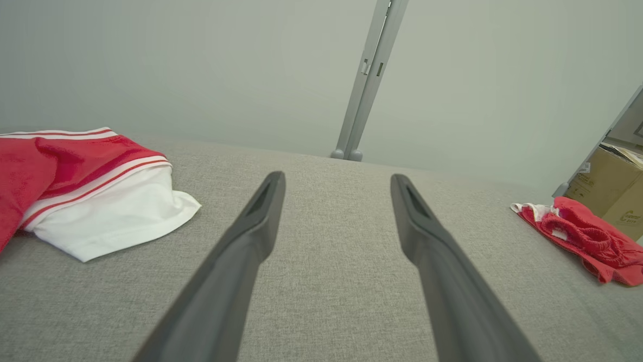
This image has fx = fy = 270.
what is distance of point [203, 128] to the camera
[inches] 23.0 inches
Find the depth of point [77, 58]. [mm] 435 millimetres
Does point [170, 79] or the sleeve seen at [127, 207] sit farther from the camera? Point [170, 79]
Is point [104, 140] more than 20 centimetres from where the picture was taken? Yes
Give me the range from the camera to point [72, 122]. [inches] 19.7 inches
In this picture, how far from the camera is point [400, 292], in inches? 9.1 inches
